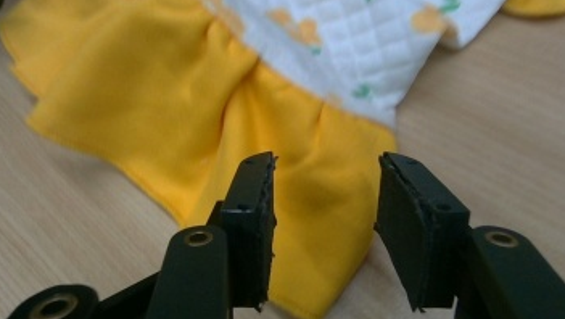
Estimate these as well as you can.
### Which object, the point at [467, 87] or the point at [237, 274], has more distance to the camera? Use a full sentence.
When the point at [467, 87] and the point at [237, 274] are compared by camera distance, the farther is the point at [467, 87].

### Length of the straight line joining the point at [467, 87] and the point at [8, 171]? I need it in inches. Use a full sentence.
The vector from the point at [467, 87] to the point at [8, 171] has a length of 8.2 inches.

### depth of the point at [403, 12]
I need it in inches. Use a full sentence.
The point at [403, 12] has a depth from the camera of 6.3 inches.

